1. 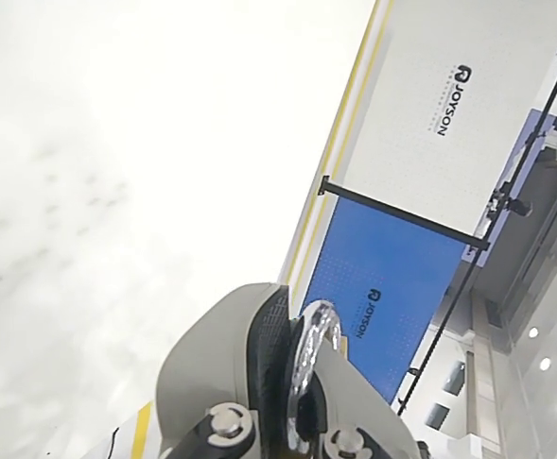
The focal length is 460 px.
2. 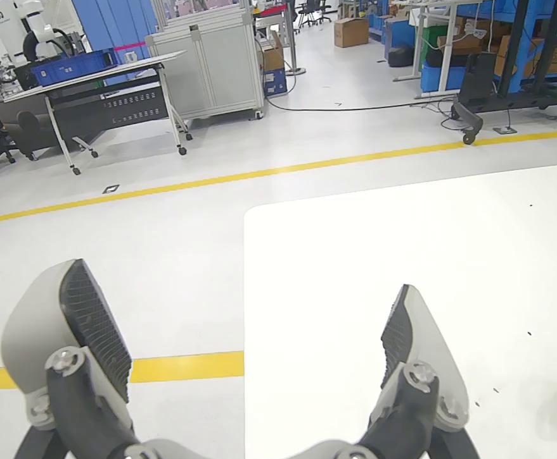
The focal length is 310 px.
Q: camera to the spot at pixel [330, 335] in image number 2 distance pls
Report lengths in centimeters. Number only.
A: 32
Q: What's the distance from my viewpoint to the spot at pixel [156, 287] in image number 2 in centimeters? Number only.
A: 147
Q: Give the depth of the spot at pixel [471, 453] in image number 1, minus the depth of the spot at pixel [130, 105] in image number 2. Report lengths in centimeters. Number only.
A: 541
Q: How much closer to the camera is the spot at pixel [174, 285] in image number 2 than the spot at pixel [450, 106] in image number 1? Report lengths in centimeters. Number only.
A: 129
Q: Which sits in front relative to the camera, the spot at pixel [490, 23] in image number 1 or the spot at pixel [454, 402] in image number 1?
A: spot at pixel [490, 23] in image number 1
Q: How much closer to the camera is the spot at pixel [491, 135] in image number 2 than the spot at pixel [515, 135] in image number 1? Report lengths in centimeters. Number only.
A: 42
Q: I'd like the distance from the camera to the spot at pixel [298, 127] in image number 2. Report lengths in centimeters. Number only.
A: 287
